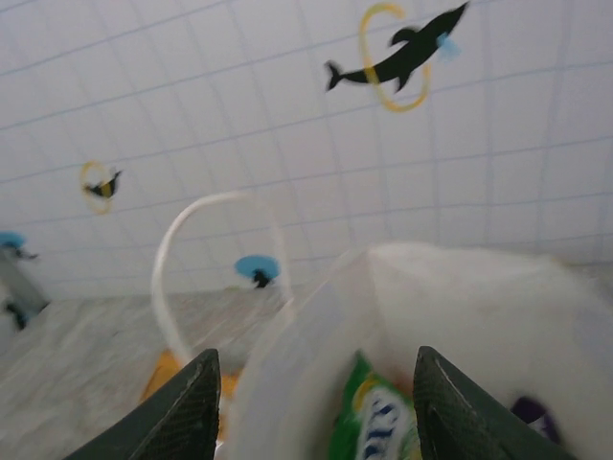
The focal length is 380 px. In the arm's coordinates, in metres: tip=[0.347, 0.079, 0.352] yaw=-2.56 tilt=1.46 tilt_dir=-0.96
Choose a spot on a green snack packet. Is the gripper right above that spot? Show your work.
Green snack packet: pixel (378, 422)
Where the gripper would land: below the picture
Error right in the picture ≈ -0.004 m
Error up in the picture ≈ 0.094 m
Picture right, in the arm's axes = (cos(yaw), sin(yaw)) = (cos(-2.56), sin(-2.56)) = (-0.836, -0.549)
Picture up, in the arm's axes = (-sin(yaw), cos(yaw)) = (0.549, -0.836)
Move = error right × picture right + error up × picture up = -0.004 × (-0.836, -0.549) + 0.094 × (0.549, -0.836) = (0.055, -0.076) m
Target = tip + move = (0.347, 0.079) + (0.055, -0.076) = (0.402, 0.003) m
Length of the move = √(0.055² + (-0.076)²) = 0.094 m
Lined up (within 0.02 m)? 0.094 ≥ 0.02, so no
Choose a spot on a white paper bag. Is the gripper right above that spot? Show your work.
White paper bag: pixel (460, 307)
Where the gripper would land: below the picture
Error right in the picture ≈ 0.069 m
Error up in the picture ≈ 0.128 m
Picture right, in the arm's axes = (cos(yaw), sin(yaw)) = (cos(-2.56), sin(-2.56)) = (-0.836, -0.549)
Picture up, in the arm's axes = (-sin(yaw), cos(yaw)) = (0.549, -0.836)
Move = error right × picture right + error up × picture up = 0.069 × (-0.836, -0.549) + 0.128 × (0.549, -0.836) = (0.013, -0.145) m
Target = tip + move = (0.347, 0.079) + (0.013, -0.145) = (0.360, -0.066) m
Length of the move = √(0.013² + (-0.145)²) = 0.146 m
Lined up (within 0.02 m)? 0.146 ≥ 0.02, so no
